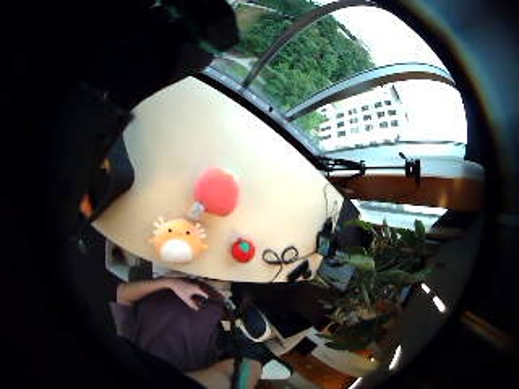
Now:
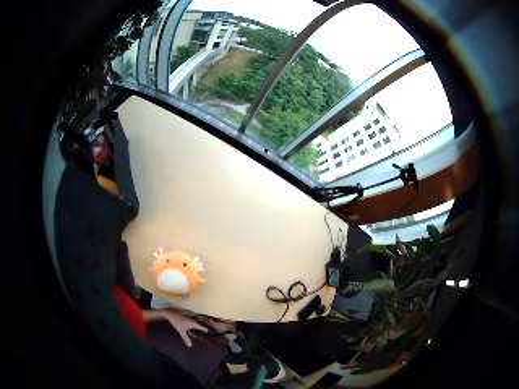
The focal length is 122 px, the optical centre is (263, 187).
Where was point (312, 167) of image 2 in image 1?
[313, 131]
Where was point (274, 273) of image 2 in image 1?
[271, 235]
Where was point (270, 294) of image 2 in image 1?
[265, 256]
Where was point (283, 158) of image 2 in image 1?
[287, 119]
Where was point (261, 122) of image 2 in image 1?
[266, 78]
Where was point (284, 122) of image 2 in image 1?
[291, 80]
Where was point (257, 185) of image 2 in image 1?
[260, 148]
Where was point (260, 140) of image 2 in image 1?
[263, 96]
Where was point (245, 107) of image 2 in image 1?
[250, 61]
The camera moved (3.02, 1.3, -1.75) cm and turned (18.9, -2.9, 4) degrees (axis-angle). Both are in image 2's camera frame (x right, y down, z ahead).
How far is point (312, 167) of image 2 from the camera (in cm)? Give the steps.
Same point in image 1: (313, 131)
Lens distortion: too large to triangulate
Estimated depth: about 87.3 cm
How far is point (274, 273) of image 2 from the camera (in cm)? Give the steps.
Same point in image 1: (271, 235)
Lens distortion: too large to triangulate
Estimated depth: about 39.1 cm
